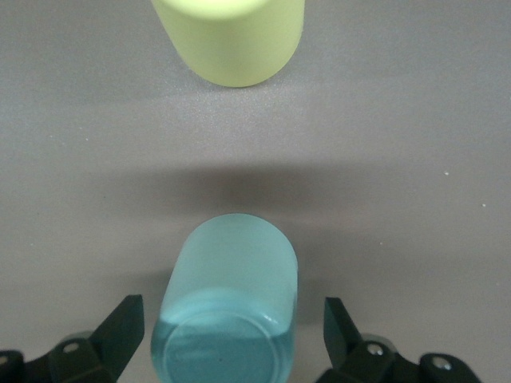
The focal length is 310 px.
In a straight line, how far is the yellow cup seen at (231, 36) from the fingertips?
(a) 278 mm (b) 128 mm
(b) 128 mm
